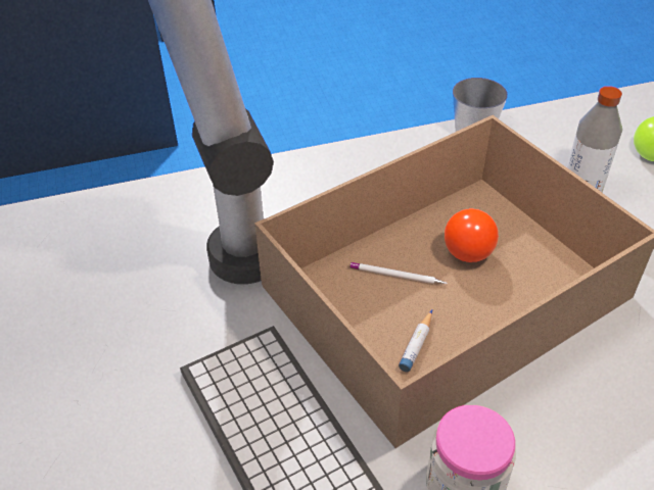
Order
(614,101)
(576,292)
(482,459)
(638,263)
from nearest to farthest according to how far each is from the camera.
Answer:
(482,459)
(576,292)
(638,263)
(614,101)

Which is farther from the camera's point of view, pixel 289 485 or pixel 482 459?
pixel 289 485

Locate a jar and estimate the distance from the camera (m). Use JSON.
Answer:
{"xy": [471, 451], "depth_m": 0.754}

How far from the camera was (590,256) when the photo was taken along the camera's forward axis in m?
1.052

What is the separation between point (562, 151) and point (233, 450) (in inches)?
28.76

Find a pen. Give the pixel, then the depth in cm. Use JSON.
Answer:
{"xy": [395, 274], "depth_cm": 104.3}

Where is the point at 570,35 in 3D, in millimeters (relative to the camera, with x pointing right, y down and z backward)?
(881, -759, -2756)

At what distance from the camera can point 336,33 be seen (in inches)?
109.78

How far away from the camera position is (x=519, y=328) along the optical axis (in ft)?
2.831

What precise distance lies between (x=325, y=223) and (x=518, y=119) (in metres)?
0.464

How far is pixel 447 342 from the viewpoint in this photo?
38.16 inches

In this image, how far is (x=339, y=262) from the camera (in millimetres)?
1069

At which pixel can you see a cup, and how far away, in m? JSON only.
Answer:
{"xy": [477, 97], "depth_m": 1.266}

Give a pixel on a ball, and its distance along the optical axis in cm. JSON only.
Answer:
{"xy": [471, 235], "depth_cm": 101.6}

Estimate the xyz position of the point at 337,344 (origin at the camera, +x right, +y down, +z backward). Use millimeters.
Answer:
(12, 116, -887)

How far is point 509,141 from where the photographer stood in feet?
3.596

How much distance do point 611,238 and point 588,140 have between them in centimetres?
15.1

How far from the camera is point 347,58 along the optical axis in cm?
266.7

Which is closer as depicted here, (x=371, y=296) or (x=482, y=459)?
(x=482, y=459)

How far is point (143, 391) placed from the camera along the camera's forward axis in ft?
3.043

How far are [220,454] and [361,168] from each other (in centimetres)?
53.2
